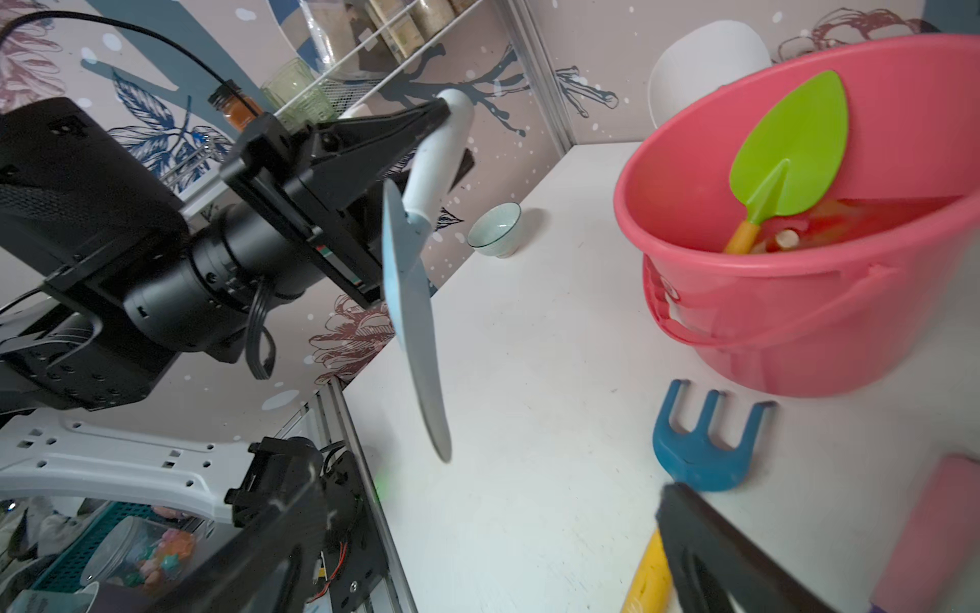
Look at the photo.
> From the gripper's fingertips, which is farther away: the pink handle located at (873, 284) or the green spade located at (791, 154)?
The green spade.
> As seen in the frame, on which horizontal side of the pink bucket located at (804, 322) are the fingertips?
Left.
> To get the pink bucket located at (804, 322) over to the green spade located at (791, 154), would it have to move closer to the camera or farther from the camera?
Farther.
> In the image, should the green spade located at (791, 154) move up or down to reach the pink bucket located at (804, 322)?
Down.
